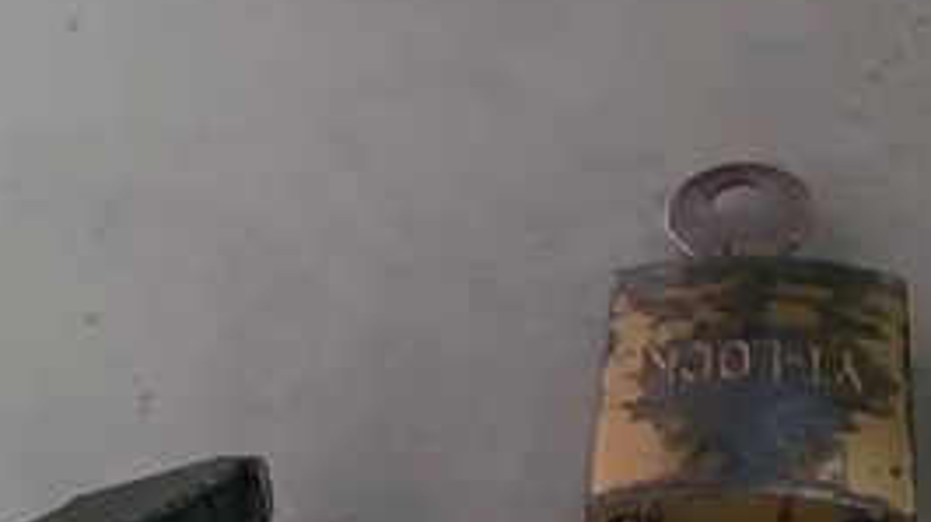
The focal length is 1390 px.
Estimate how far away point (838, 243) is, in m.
0.123
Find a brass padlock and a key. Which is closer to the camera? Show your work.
Brass padlock: pixel (757, 436), depth ≈ 9.9 cm
Key: pixel (722, 208), depth ≈ 12.6 cm
Comparison: 9.9 < 12.6
Closer to the camera: brass padlock
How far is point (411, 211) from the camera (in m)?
0.129
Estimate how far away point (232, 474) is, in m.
0.102
